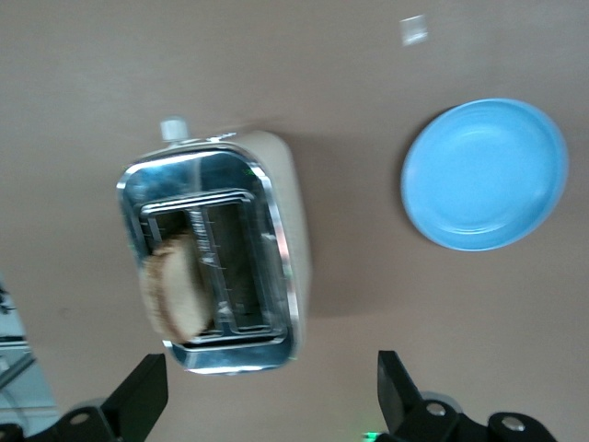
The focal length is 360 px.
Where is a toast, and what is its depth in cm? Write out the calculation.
Position in the image: (179, 290)
Edge pixels: (161, 246), (189, 339)
Size in the image = sqrt((189 - 161)^2 + (339 - 246)^2) = 97 px
Real size ≈ 9.6 cm
Distance from the camera = focal length * real size / size in the image = 360 * 9.6 / 97 = 35.6 cm
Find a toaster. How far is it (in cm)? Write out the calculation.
Position in the image: (221, 249)
Edge pixels: (196, 139), (248, 371)
Size in the image = sqrt((248 - 196)^2 + (371 - 139)^2) = 238 px
Real size ≈ 24.9 cm
Distance from the camera = focal length * real size / size in the image = 360 * 24.9 / 238 = 37.7 cm
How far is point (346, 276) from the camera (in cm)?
53.9
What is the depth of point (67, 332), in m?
0.614
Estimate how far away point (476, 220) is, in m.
0.486
